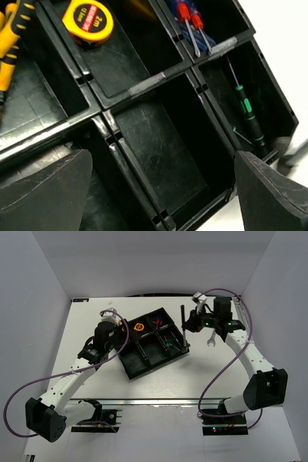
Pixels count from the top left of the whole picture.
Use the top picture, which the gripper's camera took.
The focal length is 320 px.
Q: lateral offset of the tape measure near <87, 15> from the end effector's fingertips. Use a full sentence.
The left-right offset of the tape measure near <87, 15> with respect to the end effector is 9.8 cm to the left.

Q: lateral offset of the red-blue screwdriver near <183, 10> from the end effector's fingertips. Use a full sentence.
The left-right offset of the red-blue screwdriver near <183, 10> with respect to the end effector is 1.7 cm to the right.

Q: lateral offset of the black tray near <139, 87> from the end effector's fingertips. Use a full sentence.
The left-right offset of the black tray near <139, 87> with respect to the end effector is 3.0 cm to the left.

